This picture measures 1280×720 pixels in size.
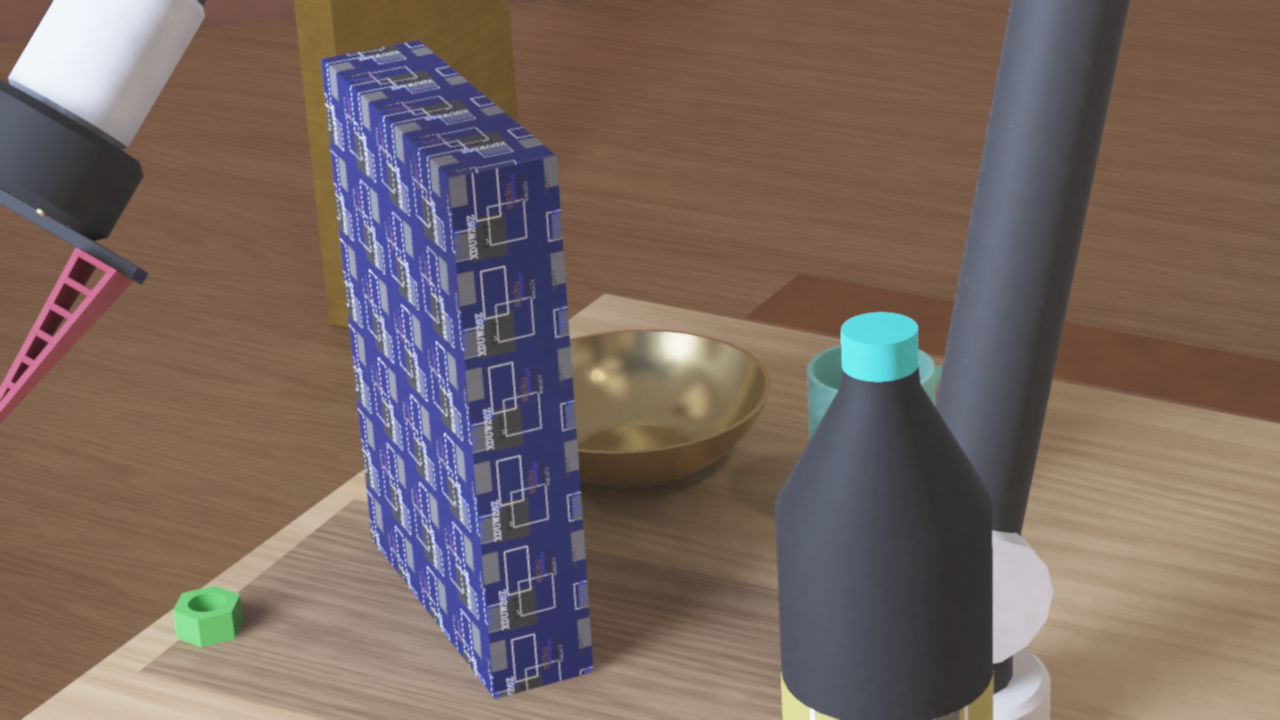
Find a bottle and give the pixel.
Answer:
(884, 550)

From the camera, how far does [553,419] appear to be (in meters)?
1.475

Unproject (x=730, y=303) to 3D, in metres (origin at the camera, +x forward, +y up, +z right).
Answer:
(3.894, 0.074, 0.118)

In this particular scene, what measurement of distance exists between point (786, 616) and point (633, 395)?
606mm

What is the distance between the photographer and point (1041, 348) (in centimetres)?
136.9

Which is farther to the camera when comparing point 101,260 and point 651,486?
point 651,486

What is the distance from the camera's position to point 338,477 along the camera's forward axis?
138.05 inches

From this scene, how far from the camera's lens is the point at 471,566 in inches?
59.43

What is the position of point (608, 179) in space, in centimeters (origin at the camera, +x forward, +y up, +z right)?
(430.9, 26.1, -4.6)

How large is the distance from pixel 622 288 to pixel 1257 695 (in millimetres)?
2500

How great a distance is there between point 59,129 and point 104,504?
7.564 ft

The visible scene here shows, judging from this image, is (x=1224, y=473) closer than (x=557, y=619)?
No

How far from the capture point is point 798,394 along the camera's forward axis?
1829 millimetres

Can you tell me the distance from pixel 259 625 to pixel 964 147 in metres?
2.860

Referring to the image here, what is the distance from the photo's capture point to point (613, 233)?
13.540 feet

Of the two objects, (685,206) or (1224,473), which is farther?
(685,206)

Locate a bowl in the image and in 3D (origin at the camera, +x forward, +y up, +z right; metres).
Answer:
(660, 404), at (1.804, -0.027, 0.012)

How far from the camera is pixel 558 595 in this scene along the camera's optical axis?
4.972 ft

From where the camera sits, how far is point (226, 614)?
5.203 feet
